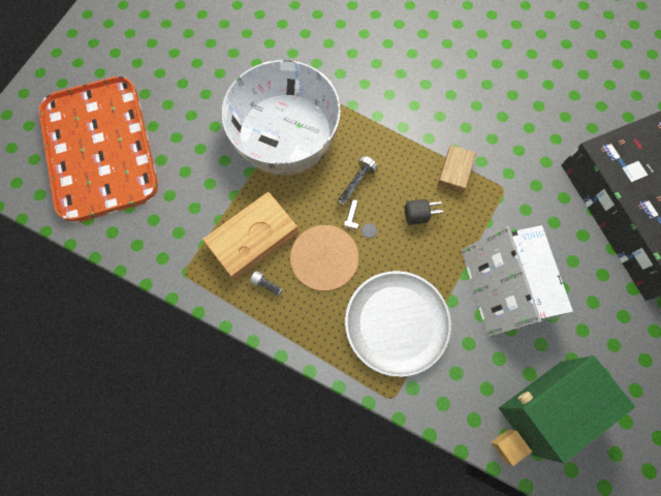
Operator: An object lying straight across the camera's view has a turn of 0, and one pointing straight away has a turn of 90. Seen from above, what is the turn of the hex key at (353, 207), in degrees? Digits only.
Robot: 75
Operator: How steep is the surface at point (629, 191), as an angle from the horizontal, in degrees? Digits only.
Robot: 0
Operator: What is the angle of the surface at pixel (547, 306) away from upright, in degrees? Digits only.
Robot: 90
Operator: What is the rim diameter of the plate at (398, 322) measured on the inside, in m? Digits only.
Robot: 0.131
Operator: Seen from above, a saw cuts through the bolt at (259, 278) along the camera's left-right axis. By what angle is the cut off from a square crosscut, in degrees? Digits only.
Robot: 58
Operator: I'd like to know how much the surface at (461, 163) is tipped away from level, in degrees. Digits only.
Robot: 0
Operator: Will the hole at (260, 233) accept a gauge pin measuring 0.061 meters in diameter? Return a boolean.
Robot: False
